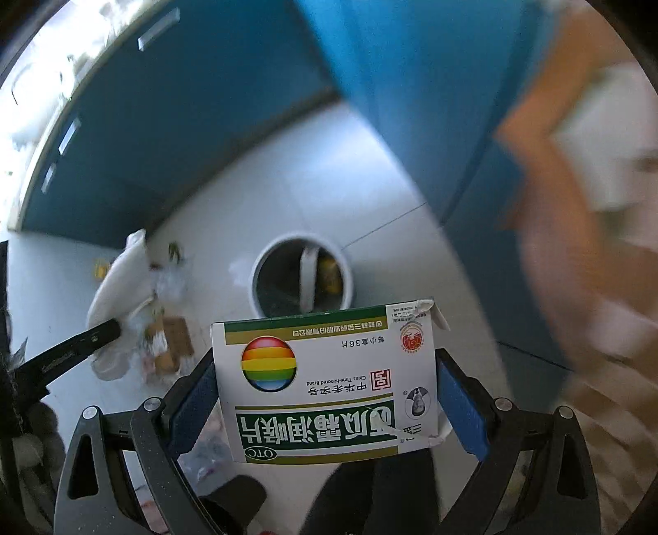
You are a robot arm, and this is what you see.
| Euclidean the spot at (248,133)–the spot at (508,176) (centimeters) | 87.0 |
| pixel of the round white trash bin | (302,278) |
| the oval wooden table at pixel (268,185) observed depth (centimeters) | No oval wooden table visible |
